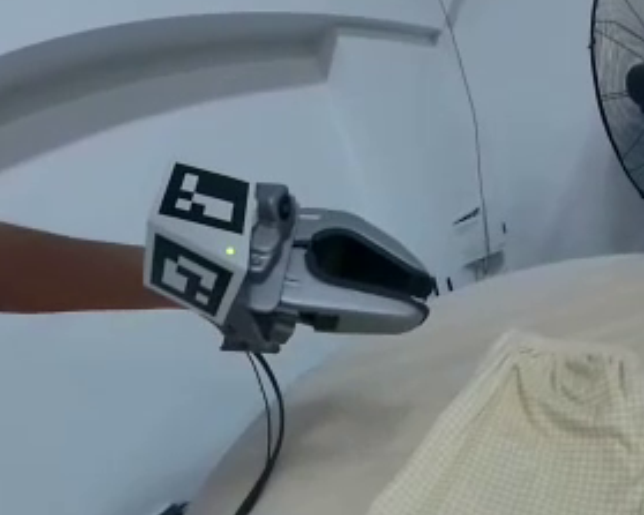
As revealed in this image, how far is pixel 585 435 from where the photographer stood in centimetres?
21.9

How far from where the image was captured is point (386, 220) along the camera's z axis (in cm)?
122.4

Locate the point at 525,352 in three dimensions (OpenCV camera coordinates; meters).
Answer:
(0.213, 0.088, 0.328)

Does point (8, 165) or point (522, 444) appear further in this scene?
point (8, 165)

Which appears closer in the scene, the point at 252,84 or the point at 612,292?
the point at 612,292

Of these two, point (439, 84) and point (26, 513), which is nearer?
point (26, 513)

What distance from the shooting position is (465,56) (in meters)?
1.388

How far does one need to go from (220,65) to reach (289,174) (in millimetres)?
351

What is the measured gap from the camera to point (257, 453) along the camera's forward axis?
0.368 metres

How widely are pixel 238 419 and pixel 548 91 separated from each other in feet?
5.308

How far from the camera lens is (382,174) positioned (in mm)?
1212

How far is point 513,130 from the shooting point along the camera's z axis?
4.549ft

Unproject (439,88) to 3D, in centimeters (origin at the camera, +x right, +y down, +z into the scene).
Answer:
(47.4, -69.9, 140.8)

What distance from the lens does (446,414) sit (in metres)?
0.275

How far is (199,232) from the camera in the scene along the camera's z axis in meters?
0.190

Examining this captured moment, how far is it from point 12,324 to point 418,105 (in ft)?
4.672

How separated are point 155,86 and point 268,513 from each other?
35.86 inches
